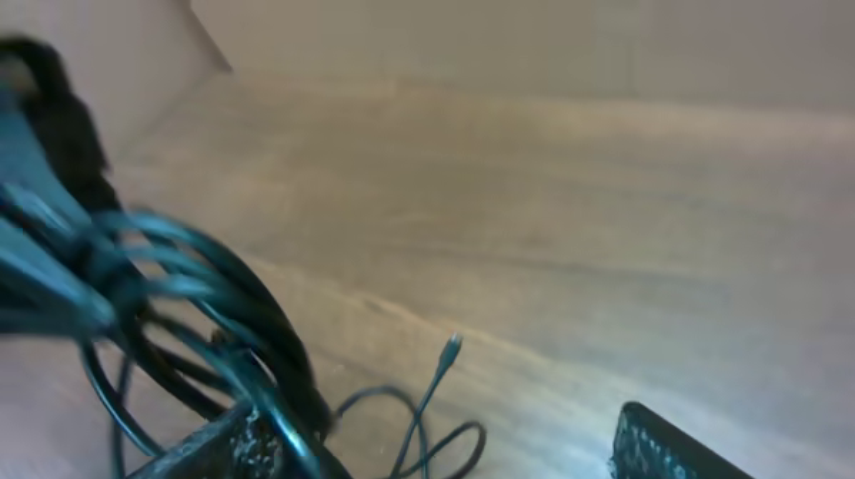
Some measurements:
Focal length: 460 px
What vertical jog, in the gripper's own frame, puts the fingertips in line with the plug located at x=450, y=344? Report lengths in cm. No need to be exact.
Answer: Move the gripper 19 cm down.
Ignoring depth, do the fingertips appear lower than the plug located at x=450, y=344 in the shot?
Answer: Yes.
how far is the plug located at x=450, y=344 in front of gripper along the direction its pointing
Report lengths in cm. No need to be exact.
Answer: 30 cm from the fingertips.
